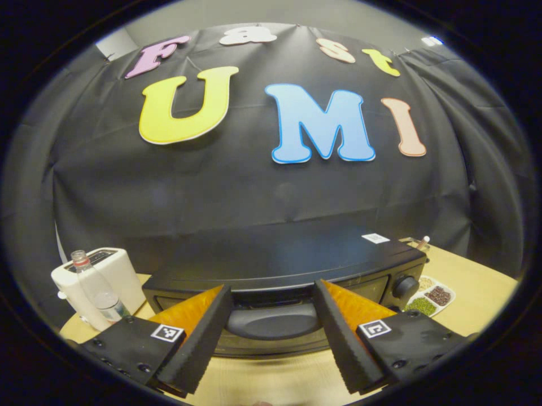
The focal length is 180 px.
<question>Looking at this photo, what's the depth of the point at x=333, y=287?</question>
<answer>126 mm</answer>
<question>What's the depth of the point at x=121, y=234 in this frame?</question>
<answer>458 mm</answer>
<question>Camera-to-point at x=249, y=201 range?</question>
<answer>513 mm</answer>
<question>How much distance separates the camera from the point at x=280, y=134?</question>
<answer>510 mm</answer>
